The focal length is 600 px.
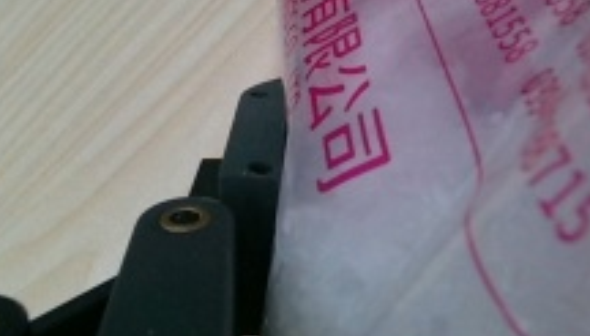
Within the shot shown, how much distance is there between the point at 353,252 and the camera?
0.074 metres

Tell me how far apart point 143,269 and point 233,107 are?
0.342ft

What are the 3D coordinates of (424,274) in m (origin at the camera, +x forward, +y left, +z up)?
(0.066, -0.015, -0.012)

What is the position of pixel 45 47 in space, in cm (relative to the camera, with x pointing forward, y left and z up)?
(21.1, 8.8, 4.3)

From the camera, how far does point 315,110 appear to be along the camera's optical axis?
0.089 m

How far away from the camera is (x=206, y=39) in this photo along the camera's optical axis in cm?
18.6

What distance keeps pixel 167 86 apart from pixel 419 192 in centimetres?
12.5

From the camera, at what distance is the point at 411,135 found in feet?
0.253

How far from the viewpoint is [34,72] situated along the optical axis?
20.6cm

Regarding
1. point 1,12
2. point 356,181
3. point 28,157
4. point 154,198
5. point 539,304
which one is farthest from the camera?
point 1,12

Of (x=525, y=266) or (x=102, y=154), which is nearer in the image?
(x=525, y=266)

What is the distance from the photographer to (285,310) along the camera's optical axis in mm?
76

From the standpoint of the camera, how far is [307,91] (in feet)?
0.304

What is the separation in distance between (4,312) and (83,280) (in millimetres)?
99

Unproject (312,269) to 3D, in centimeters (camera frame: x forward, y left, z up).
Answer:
(7.6, -0.2, -1.3)

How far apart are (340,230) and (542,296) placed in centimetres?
2.7

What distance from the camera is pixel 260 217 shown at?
3.40 inches

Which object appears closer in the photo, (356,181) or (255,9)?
(356,181)

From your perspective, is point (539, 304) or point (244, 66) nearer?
point (539, 304)

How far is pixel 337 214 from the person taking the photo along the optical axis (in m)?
0.078

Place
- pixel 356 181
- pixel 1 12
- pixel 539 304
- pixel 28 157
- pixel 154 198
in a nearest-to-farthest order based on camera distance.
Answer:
pixel 539 304 < pixel 356 181 < pixel 154 198 < pixel 28 157 < pixel 1 12

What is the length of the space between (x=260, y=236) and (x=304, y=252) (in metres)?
0.011
